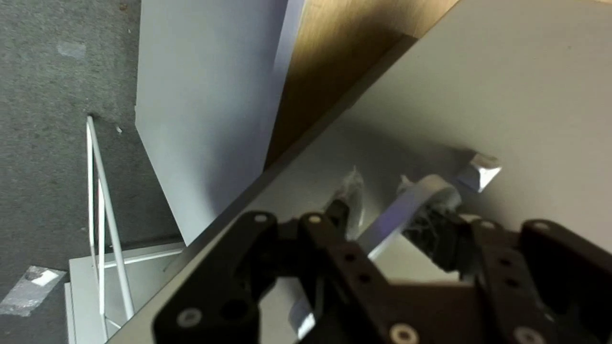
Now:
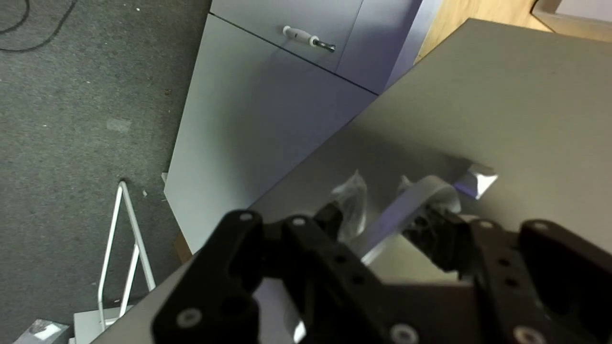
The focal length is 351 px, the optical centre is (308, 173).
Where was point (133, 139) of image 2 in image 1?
[93, 67]
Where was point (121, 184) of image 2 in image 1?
[88, 120]
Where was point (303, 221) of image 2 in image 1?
on the gripper
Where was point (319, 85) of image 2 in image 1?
out of view
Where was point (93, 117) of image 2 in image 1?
[39, 40]
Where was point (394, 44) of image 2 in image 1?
out of view
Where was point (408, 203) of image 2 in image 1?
on the gripper
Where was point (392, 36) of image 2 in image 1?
out of view
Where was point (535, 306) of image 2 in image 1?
on the gripper
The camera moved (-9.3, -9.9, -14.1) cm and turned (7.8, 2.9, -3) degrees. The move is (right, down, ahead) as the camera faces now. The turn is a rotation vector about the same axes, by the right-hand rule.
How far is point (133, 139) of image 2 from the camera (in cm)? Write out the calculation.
Same point in image 1: (93, 67)
Lens distortion: small
Corrected for the turn = (93, 67) rotated by (-7.8, -2.9, 3) degrees = (80, 103)
Disparity in x = 80 - 133 = -53 px
Pixels from centre = 80 - 308 = -228 px
Depth = (focal length * move right - pixels from centre * move ahead) / disparity = (351 * (-9.3) - (-228) * (-14.1)) / (-53) = (-3264.3 - 3214.8) / (-53) = -6479.1 / (-53) = 122.2 cm
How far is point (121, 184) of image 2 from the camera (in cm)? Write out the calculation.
Same point in image 1: (88, 120)
Lens distortion: small
Corrected for the turn = (88, 120) rotated by (-7.8, -2.9, 3) degrees = (68, 155)
Disparity in x = 68 - 121 = -53 px
Pixels from centre = 68 - 308 = -240 px
Depth = (focal length * move right - pixels from centre * move ahead) / disparity = (351 * (-9.3) - (-240) * (-14.1)) / (-53) = (-3264.3 - 3384) / (-53) = -6648.3 / (-53) = 125.4 cm
